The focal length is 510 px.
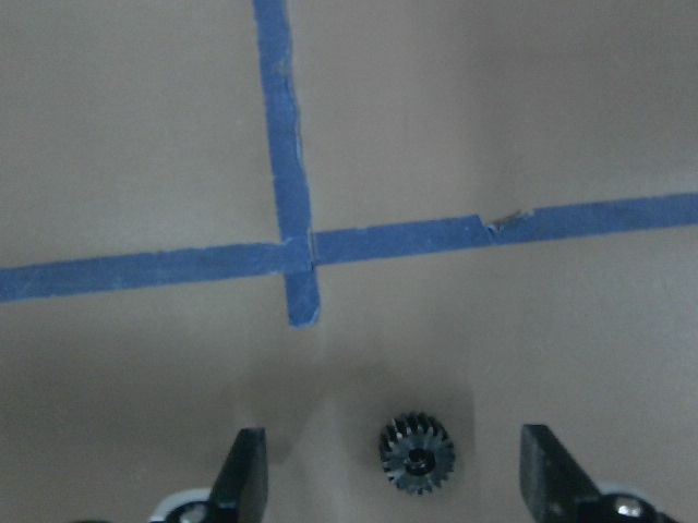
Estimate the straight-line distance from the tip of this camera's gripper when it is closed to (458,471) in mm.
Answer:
23

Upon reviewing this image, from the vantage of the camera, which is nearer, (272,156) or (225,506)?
(225,506)

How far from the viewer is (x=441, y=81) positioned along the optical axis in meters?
0.146

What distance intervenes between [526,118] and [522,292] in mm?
52

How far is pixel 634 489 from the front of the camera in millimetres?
165

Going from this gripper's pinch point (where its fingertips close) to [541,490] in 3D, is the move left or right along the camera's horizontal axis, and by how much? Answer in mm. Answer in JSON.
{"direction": "right", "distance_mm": 37}

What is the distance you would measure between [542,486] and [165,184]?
13.2 centimetres

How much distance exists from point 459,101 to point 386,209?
0.038 meters

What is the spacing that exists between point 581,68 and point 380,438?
4.99 inches

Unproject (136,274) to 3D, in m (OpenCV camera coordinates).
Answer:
(-0.063, 0.003, 0.147)

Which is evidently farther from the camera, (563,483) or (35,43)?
(35,43)

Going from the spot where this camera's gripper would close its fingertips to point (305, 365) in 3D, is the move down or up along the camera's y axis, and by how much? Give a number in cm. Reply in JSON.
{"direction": "up", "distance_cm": 2.6}

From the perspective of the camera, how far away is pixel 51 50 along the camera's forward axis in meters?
0.139

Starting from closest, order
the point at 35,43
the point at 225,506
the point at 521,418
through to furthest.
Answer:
the point at 225,506, the point at 35,43, the point at 521,418

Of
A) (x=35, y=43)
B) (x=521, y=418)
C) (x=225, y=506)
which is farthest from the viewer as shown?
(x=521, y=418)

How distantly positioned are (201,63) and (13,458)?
0.426ft

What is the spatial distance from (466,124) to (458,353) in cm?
6.9

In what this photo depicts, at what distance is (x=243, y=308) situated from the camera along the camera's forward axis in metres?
0.151

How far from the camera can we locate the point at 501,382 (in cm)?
15.9

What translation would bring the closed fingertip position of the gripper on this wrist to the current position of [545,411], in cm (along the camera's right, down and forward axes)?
(4.9, -1.0, 0.0)

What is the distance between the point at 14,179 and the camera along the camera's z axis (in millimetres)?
142

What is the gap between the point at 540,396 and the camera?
0.160 meters

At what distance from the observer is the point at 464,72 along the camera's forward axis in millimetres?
146

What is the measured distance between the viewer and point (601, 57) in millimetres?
148

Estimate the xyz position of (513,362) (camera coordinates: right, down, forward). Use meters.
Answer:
(0.050, 0.031, 0.158)

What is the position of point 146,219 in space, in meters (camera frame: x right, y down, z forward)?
(-0.059, -0.013, 0.146)
